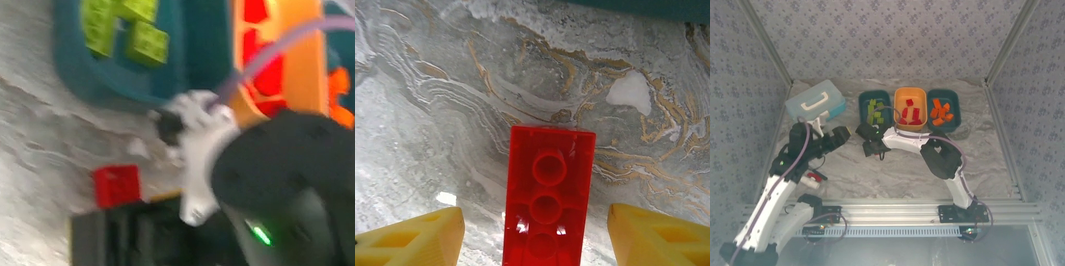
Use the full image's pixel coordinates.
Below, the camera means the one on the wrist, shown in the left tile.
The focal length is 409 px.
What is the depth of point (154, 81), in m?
0.395
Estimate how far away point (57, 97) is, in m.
0.325
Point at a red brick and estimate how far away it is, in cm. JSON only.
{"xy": [117, 185], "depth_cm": 32.5}
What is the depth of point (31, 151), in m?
0.303
